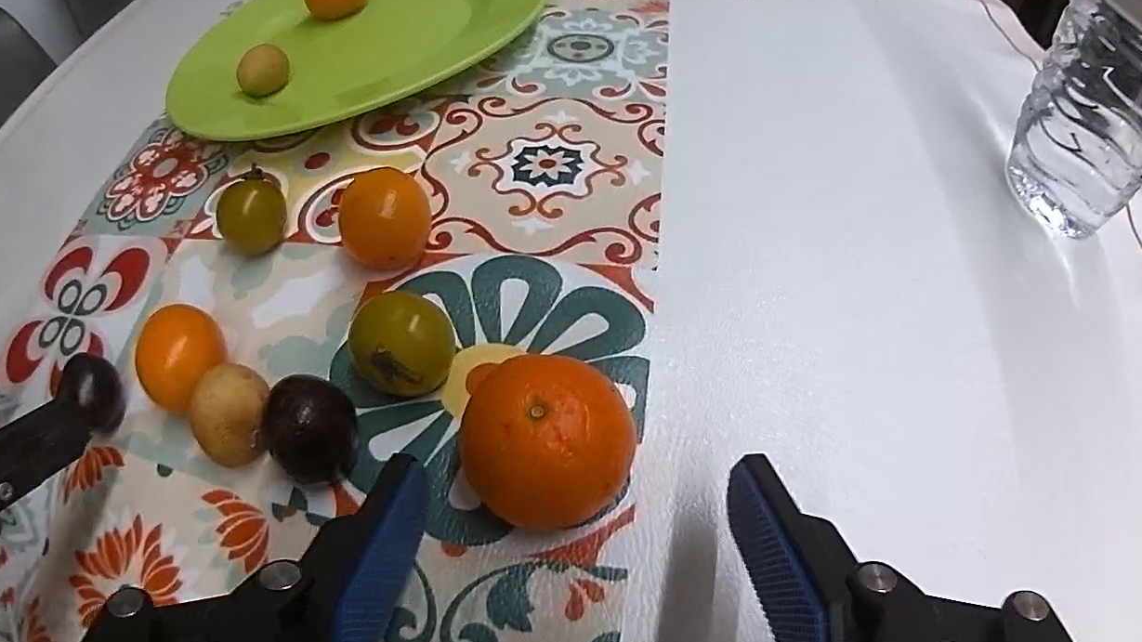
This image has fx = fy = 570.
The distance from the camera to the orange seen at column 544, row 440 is 11.4 centimeters.
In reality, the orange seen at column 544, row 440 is 3.9 centimeters wide.
